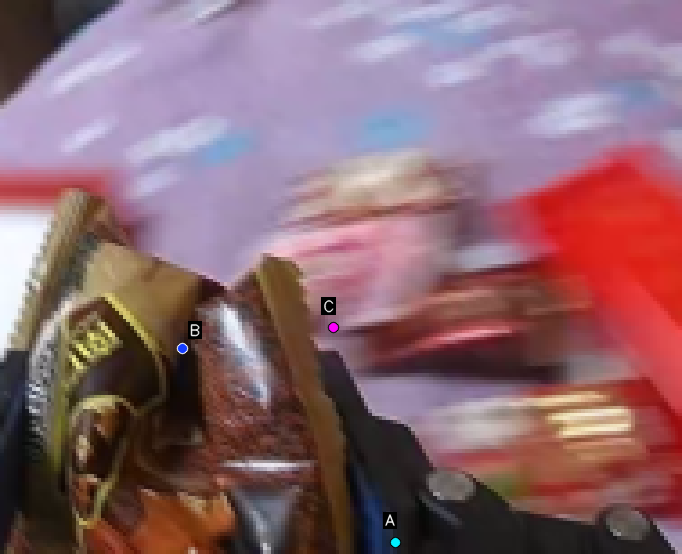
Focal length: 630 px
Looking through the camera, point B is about 9.7 cm away.
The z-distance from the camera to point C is 21.2 cm.
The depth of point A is 7.6 cm.
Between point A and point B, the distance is 4.5 cm.
